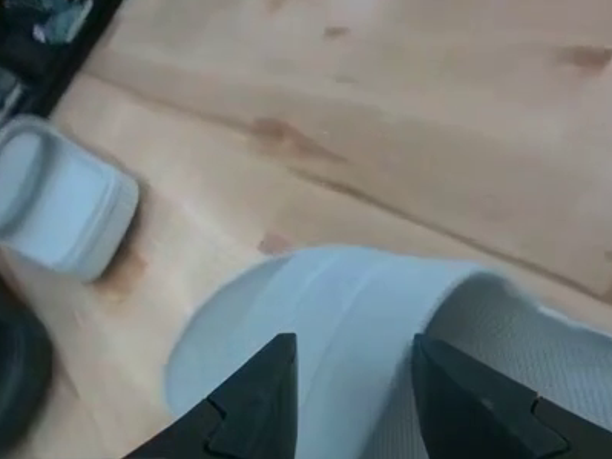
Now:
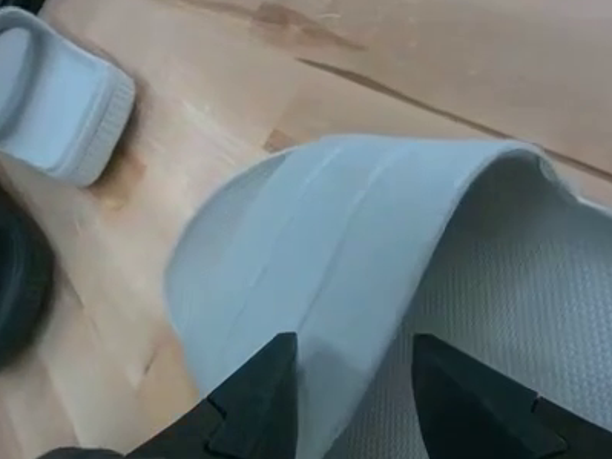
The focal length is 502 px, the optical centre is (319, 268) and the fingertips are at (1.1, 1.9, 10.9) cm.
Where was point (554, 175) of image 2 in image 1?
[516, 293]
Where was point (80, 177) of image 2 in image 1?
[84, 272]
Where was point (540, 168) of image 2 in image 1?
[504, 288]
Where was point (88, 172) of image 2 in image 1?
[92, 268]
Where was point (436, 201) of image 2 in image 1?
[416, 309]
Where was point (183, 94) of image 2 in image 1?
[184, 197]
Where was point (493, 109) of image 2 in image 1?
[464, 220]
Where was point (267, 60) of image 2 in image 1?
[263, 169]
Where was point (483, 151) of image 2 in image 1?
[456, 271]
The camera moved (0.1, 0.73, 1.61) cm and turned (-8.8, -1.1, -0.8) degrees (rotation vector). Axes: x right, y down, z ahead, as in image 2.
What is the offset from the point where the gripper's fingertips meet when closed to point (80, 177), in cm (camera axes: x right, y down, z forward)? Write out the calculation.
In image 1: (84, 272)
Lens distortion: small
Without the rotation = (84, 272) rotated by (8.8, 1.1, 0.8) degrees = (94, 191)
Parallax in x = 94 - 80 = 14 px
Pixels from centre = 94 - 319 = -225 px
Depth = (focal length * move right - pixels from centre * move ahead) / parallax = (502 * 0.1 - (-225) * 1.61) / 14 = (50.2 - (-362.25)) / 14 = 412.45 / 14 = 29.5 cm
Right of the camera = (x - centre x) * depth / focal length = (80 - 319) * 29.5 / 502 = -14.0 cm
Down from the camera = (y - centre y) * depth / focal length = (177 - 268) * 29.5 / 502 = -5.3 cm
From the fingertips = (right, down, depth) - fingertips = (-14.0, -5.3, 29.5) - (1.1, 1.9, 10.9) = (-15.1, -7.2, 18.6) cm
Between the fingers? no
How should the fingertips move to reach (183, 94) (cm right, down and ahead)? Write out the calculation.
In image 1: (184, 197)
Lens distortion: small
Without the rotation = (184, 197) rotated by (8.8, 1.1, 0.8) degrees = (191, 115)
Parallax in y = 115 - 94 = 21 px
Pixels from centre = 115 - 268 = -153 px
Depth = (focal length * move down - pixels from centre * move ahead) / parallax = (502 * 0.73 - (-153) * 1.61) / 21 = (366.46 - (-246.33)) / 21 = 612.79 / 21 = 29.2 cm
Right of the camera ~ -8.0 cm
Down from the camera ~ -10.2 cm
From the fingertips = (right, down, depth) - fingertips = (-8.0, -10.2, 29.2) - (1.1, 1.9, 10.9) = (-9.1, -12.1, 18.3) cm
Between the fingers? no
